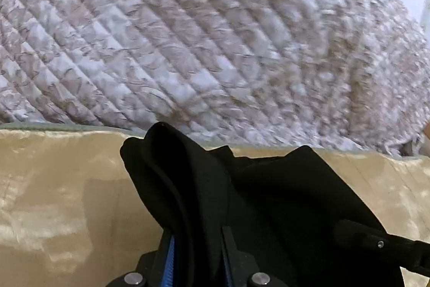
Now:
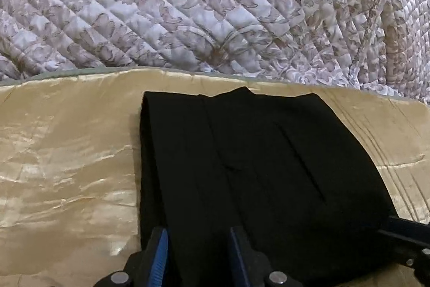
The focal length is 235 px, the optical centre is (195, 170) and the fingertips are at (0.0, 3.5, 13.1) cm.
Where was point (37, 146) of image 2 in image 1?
[9, 208]
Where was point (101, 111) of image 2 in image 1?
[68, 178]
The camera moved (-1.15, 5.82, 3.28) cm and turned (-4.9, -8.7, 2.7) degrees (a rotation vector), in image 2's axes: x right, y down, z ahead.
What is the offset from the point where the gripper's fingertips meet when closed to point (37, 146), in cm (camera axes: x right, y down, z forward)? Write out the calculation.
Match in image 1: (9, 208)
Lens distortion: too large to triangulate
Depth: about 20.1 cm
Right of the camera: about -16.3 cm
Down from the camera: about -2.5 cm
Offset = (right, down, depth) - fingertips = (-16.3, -2.5, 20.1) - (0.0, 3.5, 13.1) = (-16.3, -6.0, 7.0) cm
Between the fingers? no
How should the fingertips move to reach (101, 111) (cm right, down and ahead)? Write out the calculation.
Match in image 1: (68, 178)
Lens distortion: too large to triangulate
Depth: about 23.5 cm
Right of the camera: about -10.1 cm
Down from the camera: about -6.4 cm
Offset = (right, down, depth) - fingertips = (-10.1, -6.4, 23.5) - (0.0, 3.5, 13.1) = (-10.1, -9.9, 10.4) cm
Between the fingers? no
